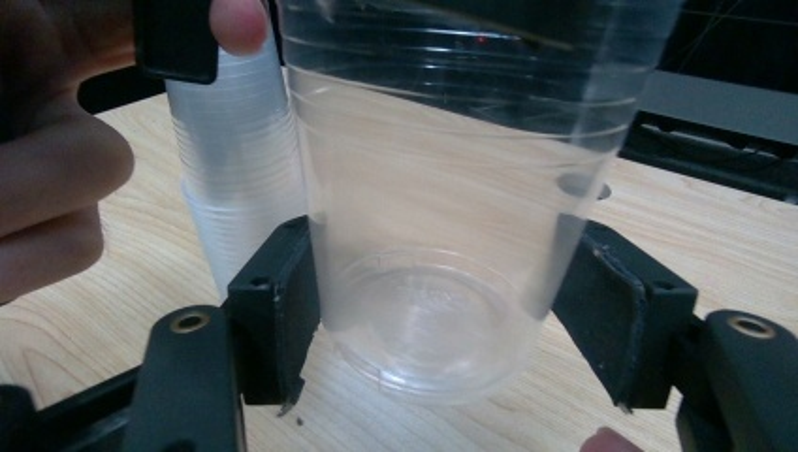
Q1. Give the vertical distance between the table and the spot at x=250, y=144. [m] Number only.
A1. 0.121

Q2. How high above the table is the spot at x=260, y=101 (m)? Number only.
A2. 0.141

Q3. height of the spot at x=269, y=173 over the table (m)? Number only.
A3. 0.104

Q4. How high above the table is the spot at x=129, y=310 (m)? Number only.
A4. 0.000

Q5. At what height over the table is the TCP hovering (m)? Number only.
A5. 0.140

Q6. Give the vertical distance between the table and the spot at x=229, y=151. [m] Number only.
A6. 0.120

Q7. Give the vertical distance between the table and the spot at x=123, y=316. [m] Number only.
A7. 0.000

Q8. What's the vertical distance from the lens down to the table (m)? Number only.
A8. 0.214

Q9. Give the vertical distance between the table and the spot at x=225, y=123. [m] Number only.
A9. 0.133

